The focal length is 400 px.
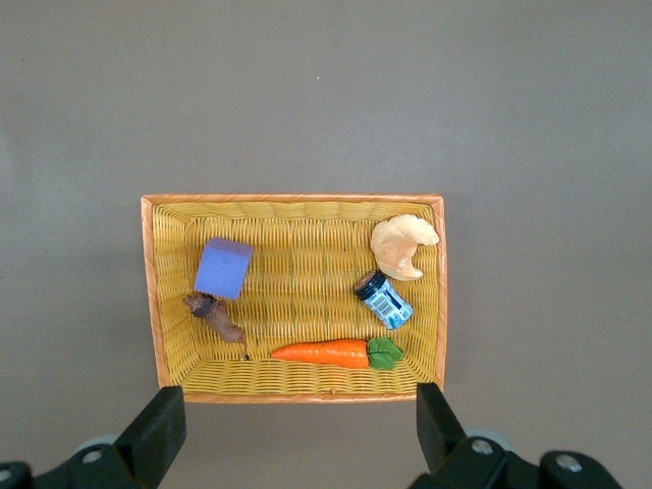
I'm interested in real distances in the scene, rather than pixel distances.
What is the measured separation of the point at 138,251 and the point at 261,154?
0.757ft

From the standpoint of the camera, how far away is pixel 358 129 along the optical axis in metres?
0.563

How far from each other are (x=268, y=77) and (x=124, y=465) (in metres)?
0.538

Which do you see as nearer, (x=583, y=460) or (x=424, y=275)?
(x=583, y=460)

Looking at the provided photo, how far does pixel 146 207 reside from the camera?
19.59 inches

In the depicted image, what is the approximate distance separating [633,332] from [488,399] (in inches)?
9.73

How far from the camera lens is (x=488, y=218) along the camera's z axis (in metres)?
0.582

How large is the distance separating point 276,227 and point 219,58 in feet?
0.818

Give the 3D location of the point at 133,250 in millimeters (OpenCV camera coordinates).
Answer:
(-286, 6, 577)

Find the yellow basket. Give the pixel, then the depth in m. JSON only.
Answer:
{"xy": [296, 385], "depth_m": 0.556}

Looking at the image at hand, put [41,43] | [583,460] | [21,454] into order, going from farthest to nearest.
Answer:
[21,454]
[41,43]
[583,460]

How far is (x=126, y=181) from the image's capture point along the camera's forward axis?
0.565 meters

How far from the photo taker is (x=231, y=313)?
0.584m

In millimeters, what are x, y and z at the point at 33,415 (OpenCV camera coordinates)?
(-455, 260, 602)

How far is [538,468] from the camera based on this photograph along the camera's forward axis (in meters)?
0.101

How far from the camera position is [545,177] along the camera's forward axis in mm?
576

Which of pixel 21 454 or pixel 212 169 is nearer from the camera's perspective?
pixel 212 169

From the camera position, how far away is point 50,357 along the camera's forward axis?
59.2 centimetres
